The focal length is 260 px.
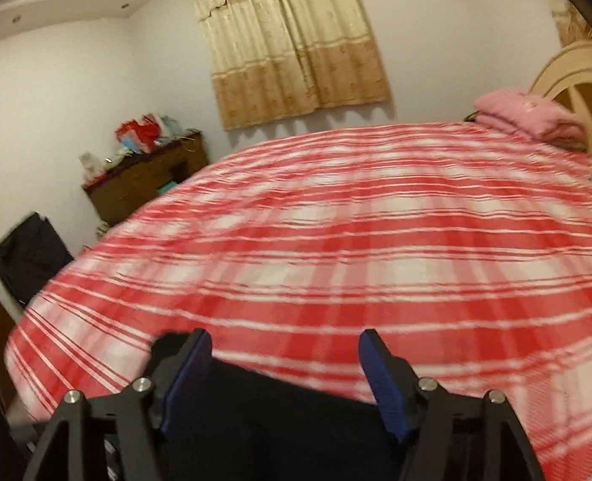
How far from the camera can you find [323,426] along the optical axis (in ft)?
0.424

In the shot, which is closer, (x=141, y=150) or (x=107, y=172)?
(x=107, y=172)

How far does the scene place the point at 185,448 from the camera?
124 millimetres

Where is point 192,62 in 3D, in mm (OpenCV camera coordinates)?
(-963, -1779, 1951)

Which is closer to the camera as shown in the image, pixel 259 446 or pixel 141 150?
pixel 259 446

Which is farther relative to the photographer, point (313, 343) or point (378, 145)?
point (378, 145)

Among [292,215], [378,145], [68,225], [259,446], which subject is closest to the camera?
[259,446]

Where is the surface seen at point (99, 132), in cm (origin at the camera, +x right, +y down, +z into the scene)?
(-175.2, -104.5, 171.0)

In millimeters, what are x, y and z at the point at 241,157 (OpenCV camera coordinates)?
(-253, -399, 1168)

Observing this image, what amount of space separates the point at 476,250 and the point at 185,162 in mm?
2402

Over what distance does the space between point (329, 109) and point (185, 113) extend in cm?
145.1

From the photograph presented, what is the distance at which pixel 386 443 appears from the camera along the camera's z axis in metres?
0.111

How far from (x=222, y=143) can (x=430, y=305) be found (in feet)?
8.410

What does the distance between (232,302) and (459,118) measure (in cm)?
226.6

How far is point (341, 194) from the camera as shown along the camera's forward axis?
496 mm

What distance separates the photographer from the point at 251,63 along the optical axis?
185.5 centimetres

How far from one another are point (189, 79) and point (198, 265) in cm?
252.2

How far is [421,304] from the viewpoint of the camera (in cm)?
22.2

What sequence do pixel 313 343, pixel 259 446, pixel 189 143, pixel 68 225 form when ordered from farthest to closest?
1. pixel 189 143
2. pixel 68 225
3. pixel 313 343
4. pixel 259 446

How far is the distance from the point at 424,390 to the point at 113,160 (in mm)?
2268

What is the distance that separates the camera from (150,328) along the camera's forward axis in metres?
0.280

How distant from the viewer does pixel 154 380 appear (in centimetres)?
6.9

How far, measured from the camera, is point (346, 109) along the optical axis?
77.12 inches
